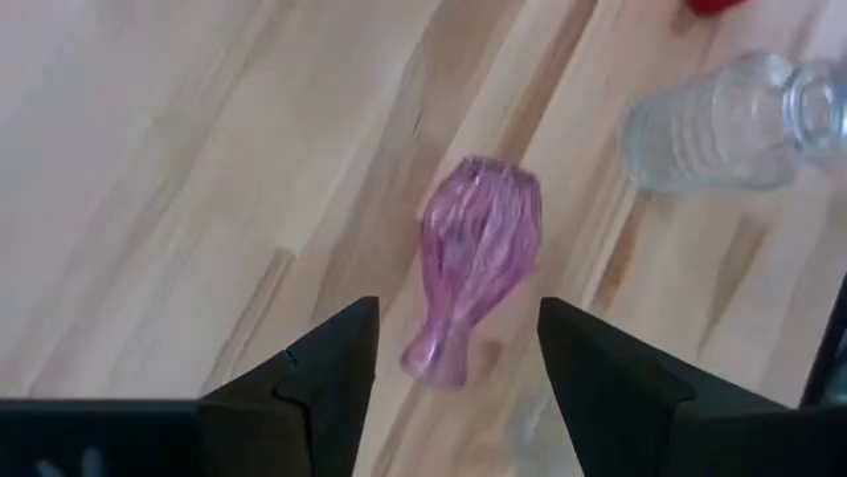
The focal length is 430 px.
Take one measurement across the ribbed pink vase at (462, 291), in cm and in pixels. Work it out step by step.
Physical size ≈ 11.8 cm
Edges: (434, 385), (502, 162)
Size in the image = √((502 - 434)² + (385 - 162)²) = 233 px
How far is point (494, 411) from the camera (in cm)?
25.7
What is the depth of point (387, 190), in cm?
23.4
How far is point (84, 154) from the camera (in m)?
0.19
